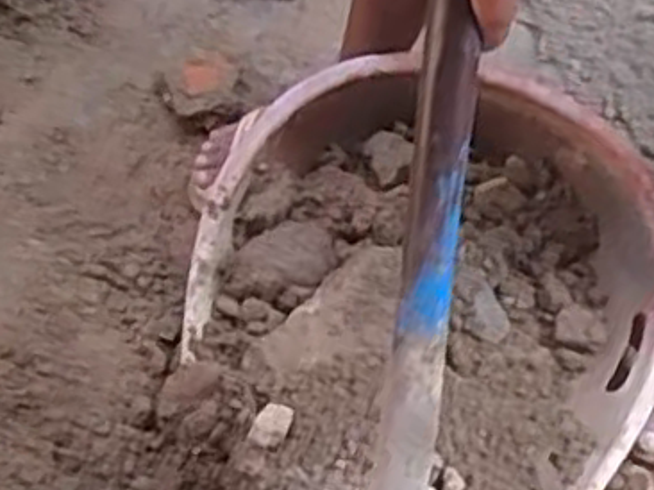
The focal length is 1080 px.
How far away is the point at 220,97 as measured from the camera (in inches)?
47.55

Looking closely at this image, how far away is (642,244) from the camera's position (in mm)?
1095

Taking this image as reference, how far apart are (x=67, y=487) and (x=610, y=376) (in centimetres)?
53.3

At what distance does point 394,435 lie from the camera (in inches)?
26.48

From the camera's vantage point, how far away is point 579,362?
3.609 ft

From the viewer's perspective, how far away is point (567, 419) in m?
1.033

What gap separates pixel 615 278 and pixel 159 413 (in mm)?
488

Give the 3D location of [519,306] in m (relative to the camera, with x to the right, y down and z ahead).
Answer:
(0.192, 0.063, 1.100)

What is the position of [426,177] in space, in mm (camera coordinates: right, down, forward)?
(57, -39, 639)

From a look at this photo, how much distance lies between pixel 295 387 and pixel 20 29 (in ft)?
1.955

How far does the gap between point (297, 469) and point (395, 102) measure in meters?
0.441

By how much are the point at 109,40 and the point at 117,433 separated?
52.6 cm

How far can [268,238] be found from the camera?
3.354ft

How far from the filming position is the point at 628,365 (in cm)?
107.2

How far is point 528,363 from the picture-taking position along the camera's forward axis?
1035 mm

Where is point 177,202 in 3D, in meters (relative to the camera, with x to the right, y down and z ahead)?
(-0.163, -0.045, 1.179)

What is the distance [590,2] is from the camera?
1.299 meters

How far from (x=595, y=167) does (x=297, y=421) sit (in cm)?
45.0
